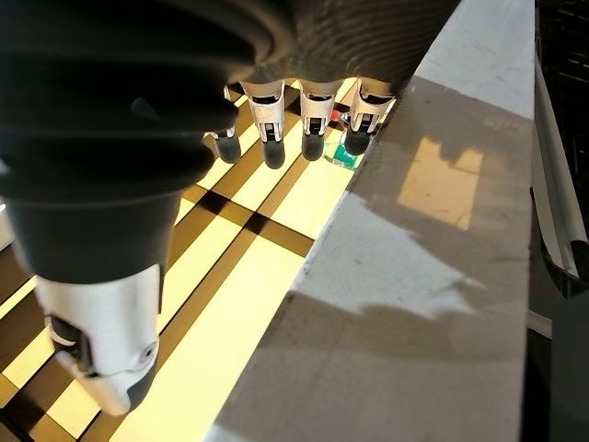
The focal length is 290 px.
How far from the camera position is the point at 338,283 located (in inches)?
2.00

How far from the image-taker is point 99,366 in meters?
0.072

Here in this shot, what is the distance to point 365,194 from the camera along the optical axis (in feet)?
0.201

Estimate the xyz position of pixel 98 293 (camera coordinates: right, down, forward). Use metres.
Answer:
(-0.039, 0.012, 0.063)

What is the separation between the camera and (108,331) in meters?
0.068

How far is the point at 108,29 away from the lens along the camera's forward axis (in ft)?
0.140

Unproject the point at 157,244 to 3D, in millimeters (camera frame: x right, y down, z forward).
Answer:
(-27, 2, 65)

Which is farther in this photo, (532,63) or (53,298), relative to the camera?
(532,63)

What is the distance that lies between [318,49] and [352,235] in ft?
0.185

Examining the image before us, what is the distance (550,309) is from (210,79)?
118mm

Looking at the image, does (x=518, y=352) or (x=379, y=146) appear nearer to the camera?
(x=518, y=352)

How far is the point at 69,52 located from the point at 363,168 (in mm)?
56

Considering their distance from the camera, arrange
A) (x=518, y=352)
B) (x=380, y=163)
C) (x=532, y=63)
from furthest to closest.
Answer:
(x=532, y=63) → (x=380, y=163) → (x=518, y=352)

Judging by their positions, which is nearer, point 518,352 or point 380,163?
point 518,352

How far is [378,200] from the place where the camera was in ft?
0.199

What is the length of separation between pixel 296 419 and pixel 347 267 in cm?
2.5

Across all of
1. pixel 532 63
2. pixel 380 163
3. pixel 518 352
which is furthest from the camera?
pixel 532 63

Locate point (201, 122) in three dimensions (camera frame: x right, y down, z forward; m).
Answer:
(-0.016, -0.023, 0.060)

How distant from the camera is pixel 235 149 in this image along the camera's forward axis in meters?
0.195

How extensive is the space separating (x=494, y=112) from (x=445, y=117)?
0.046ft

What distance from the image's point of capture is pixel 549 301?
92mm

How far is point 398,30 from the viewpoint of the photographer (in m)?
0.076

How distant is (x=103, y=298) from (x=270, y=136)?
0.460 feet
